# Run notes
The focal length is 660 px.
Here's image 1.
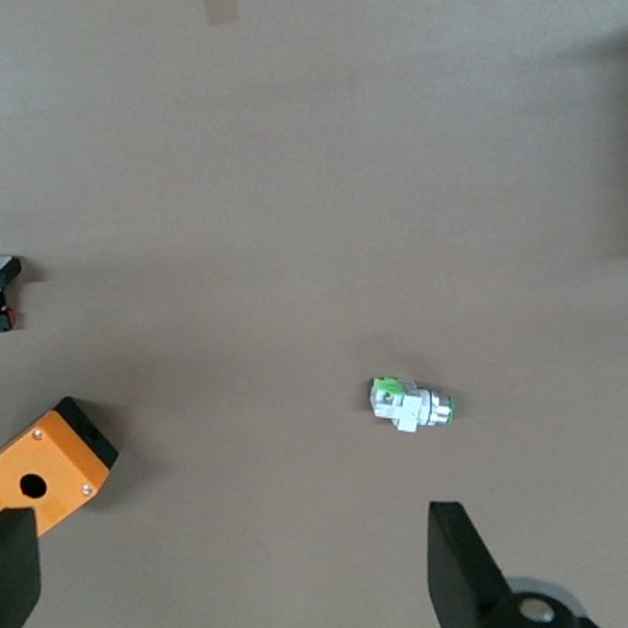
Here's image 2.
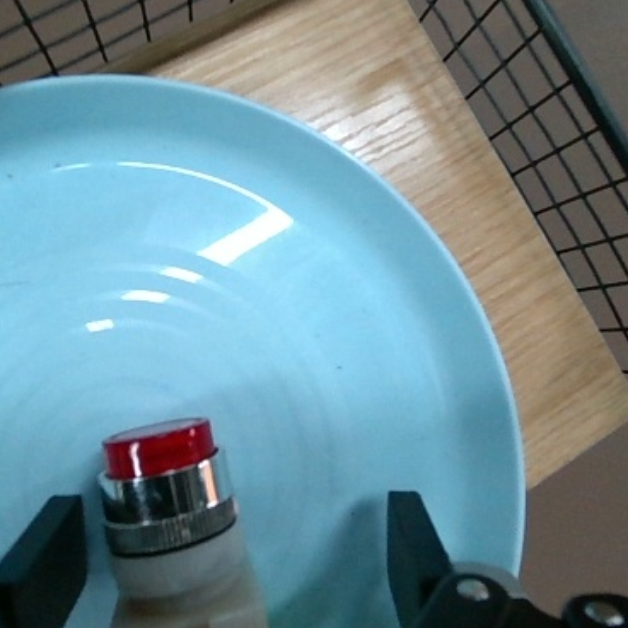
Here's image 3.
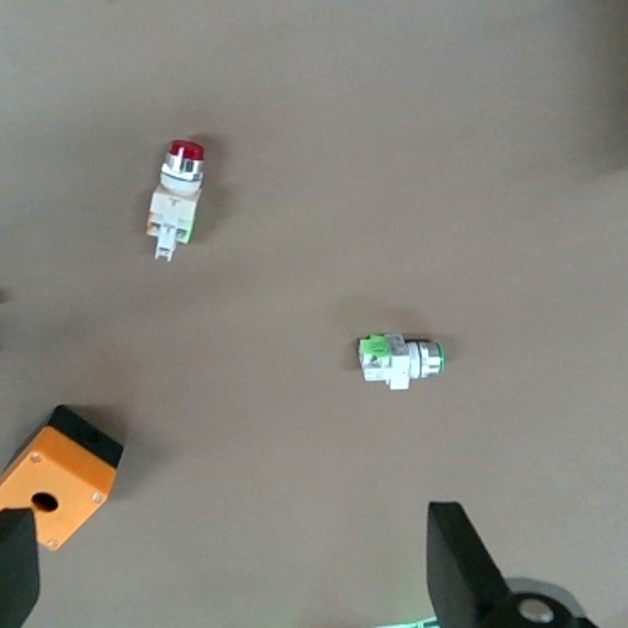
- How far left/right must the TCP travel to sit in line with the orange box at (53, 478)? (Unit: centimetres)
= left: 16.6
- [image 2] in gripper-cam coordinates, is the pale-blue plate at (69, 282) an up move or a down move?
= up
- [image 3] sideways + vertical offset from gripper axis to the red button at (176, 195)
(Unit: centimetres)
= left: 6.1, then up: 8.8
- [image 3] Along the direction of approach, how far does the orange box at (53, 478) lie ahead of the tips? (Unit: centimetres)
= 34.1
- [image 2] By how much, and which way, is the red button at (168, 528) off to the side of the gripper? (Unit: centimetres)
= left: 1.2
